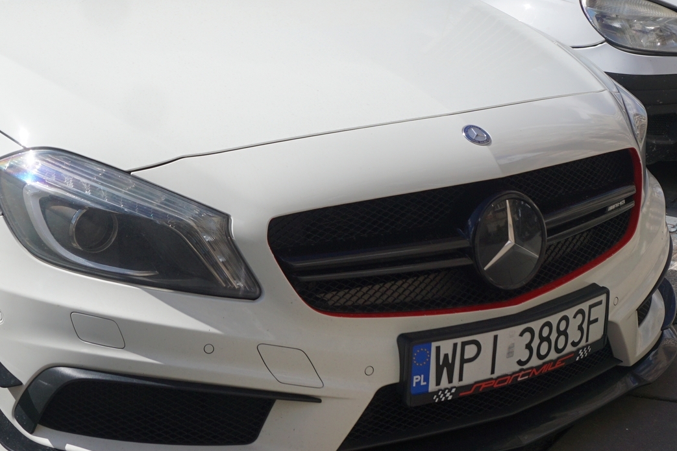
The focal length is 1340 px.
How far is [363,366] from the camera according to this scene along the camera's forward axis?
2.73 meters

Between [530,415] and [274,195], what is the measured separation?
83cm

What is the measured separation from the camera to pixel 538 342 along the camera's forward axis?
2.97 metres

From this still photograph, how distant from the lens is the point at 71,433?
2.69 m

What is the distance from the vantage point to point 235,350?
103 inches

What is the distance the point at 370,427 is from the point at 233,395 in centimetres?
32

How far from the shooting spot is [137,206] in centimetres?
263

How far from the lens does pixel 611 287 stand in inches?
125

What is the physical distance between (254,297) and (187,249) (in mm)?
162

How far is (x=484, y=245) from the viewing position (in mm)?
2848

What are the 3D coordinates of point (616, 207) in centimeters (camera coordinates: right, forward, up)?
(65, 320, 4)

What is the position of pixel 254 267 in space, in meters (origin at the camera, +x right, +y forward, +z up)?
(-0.16, 2.64, -0.08)

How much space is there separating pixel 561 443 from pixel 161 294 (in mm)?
1199

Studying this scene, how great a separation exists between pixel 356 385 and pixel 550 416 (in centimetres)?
56

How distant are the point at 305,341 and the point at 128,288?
0.36 metres

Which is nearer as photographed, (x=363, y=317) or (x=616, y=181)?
(x=363, y=317)

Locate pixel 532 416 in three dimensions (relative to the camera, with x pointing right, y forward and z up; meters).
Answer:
(0.43, 3.05, -0.42)

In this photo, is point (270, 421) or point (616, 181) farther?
point (616, 181)

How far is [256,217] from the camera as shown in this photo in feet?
8.64

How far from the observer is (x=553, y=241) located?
3007mm
